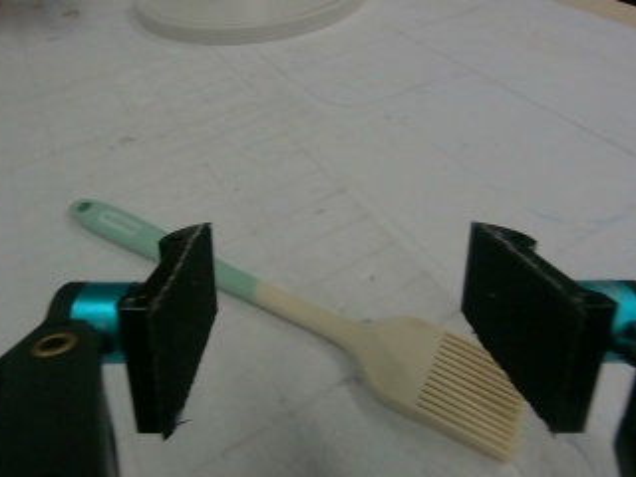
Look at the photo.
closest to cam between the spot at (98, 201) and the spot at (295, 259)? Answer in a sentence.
When the spot at (98, 201) and the spot at (295, 259) are compared by distance to the camera, the closer is the spot at (295, 259).
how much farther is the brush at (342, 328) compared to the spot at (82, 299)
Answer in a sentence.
The brush at (342, 328) is more remote from the camera than the spot at (82, 299) by 8 centimeters.
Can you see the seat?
no
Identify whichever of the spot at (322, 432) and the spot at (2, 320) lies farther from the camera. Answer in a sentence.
For the spot at (322, 432) versus the spot at (2, 320), the deeper object is the spot at (2, 320).
